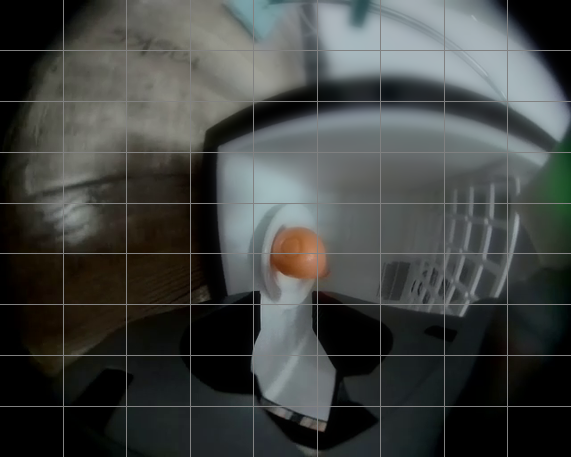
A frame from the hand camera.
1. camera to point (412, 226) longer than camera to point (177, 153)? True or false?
true
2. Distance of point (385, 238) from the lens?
About 7.7 in from the camera.
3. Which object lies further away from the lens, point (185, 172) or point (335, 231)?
Point (335, 231) lies farther out.
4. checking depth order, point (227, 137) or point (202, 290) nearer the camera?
It's point (227, 137).
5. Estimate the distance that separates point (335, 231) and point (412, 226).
About 5.3 in apart.
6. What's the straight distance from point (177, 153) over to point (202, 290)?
Best guess: 5.1 in.
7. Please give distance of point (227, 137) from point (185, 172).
Estimated: 2.0 in.
